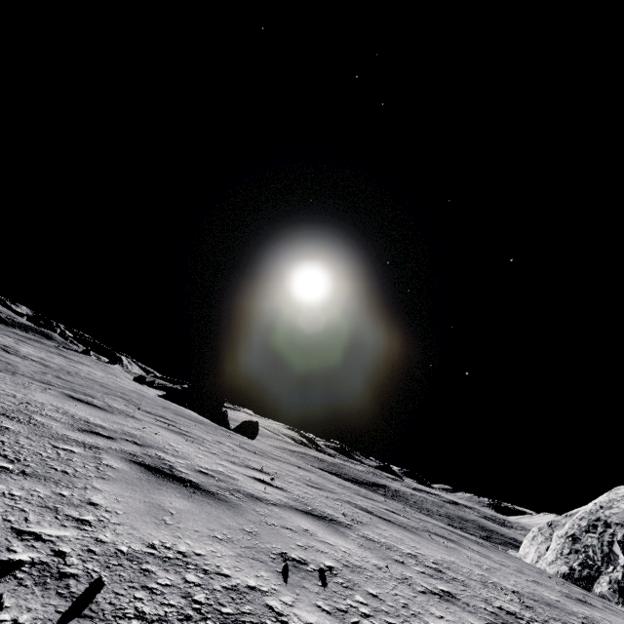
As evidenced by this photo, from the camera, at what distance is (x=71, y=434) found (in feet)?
10.7

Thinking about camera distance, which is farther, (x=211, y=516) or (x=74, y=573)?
(x=211, y=516)

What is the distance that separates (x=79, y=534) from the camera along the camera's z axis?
58.8 inches

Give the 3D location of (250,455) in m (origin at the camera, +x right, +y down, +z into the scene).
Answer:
(-1.47, 3.41, 7.41)

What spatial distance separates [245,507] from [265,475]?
2.61m

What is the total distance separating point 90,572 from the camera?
1258 millimetres

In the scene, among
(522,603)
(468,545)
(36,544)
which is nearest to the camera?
(36,544)

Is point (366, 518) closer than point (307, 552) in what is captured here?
No

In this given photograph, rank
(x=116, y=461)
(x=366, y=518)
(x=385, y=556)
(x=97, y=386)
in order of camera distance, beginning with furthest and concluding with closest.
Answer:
(x=97, y=386) > (x=366, y=518) > (x=385, y=556) > (x=116, y=461)

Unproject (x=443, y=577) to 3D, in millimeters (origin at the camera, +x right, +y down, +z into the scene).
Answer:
(1331, 2696, 3166)

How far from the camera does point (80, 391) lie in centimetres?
736

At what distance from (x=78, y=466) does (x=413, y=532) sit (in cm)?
524

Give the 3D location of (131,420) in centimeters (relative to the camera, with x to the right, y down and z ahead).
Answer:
(-329, 198, 567)

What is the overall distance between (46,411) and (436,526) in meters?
8.44

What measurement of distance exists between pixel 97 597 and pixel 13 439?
2050 millimetres

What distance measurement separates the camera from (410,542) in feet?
14.3

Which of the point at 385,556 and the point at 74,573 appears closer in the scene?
the point at 74,573

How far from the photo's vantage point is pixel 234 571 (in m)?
1.68

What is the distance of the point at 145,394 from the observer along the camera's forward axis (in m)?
17.0

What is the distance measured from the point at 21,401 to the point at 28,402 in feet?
0.61

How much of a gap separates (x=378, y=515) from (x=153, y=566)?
536 centimetres

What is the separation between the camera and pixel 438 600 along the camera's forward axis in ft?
7.96

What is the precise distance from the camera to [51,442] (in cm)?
274
